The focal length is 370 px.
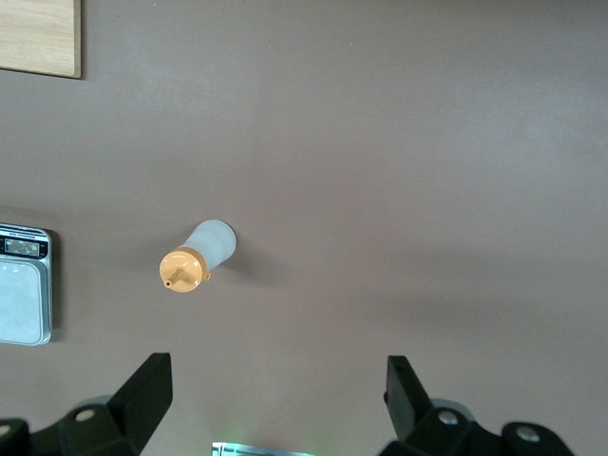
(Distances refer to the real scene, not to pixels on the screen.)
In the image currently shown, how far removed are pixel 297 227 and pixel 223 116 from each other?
0.205 m

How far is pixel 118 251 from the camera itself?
606mm

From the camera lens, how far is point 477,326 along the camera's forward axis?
2.042 ft

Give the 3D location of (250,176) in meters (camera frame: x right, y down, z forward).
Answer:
(-0.087, -0.083, 0.575)

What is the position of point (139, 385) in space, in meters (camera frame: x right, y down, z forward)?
(-0.056, 0.052, 0.123)

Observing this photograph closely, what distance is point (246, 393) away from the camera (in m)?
0.660

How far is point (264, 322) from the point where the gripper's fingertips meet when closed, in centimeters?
47.9

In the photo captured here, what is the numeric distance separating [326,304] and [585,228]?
434 millimetres

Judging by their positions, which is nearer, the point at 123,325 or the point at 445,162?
the point at 445,162

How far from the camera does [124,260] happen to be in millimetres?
610

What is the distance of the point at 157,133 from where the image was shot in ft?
1.851

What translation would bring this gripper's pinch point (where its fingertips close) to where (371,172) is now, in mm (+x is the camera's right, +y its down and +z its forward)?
(113, -148, 407)

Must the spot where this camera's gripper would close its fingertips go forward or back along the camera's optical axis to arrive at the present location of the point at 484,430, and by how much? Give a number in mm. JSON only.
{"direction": "back", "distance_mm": 60}

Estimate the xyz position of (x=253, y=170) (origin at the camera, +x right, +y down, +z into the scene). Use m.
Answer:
(-0.083, -0.092, 0.574)

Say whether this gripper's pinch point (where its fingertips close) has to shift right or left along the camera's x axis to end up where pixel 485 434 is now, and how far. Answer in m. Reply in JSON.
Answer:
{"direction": "right", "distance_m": 0.063}

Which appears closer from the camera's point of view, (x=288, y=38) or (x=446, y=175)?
(x=288, y=38)

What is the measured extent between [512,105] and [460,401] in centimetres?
50.7

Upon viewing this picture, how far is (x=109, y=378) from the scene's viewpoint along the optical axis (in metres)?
0.659

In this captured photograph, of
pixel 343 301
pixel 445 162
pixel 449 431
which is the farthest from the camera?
pixel 343 301

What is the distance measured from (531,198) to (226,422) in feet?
2.140

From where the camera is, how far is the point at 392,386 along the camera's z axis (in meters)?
0.139

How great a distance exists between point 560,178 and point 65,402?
3.070ft

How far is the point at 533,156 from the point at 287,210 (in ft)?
1.274

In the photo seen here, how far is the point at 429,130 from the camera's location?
0.555 m

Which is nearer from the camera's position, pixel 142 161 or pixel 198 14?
pixel 198 14

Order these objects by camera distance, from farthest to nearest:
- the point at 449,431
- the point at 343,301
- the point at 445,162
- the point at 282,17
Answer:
the point at 343,301 > the point at 445,162 > the point at 282,17 > the point at 449,431

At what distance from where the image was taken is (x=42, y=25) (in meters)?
0.525
